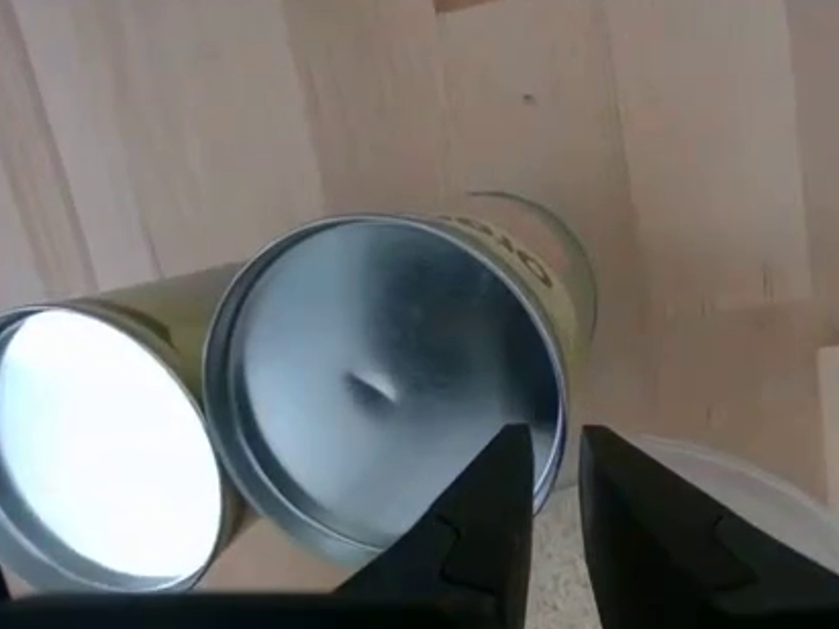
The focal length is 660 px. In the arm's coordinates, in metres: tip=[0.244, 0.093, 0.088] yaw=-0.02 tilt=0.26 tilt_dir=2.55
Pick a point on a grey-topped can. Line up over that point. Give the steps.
Grey-topped can: pixel (403, 329)
Going straight down, the gripper lands at: (605, 333)
Gap right in the image ≈ -0.030 m
Gap up in the image ≈ 0.018 m
Image right, in the arm's axes = (cos(yaw), sin(yaw)) = (cos(-0.02), sin(-0.02)) = (1.000, -0.020)
Image up, in the arm's axes = (-sin(yaw), cos(yaw)) = (0.020, 1.000)
Move = gap right × image right + gap up × image up = -0.030 × (1.000, -0.020) + 0.018 × (0.020, 1.000) = (-0.030, 0.019) m
New position = tip + move = (0.244, 0.093) + (-0.030, 0.019) = (0.214, 0.112) m
Distance to move = √((-0.030)² + 0.019²) = 0.036 m
Already lined up (within 0.02 m)? 0.036 ≥ 0.02, so no
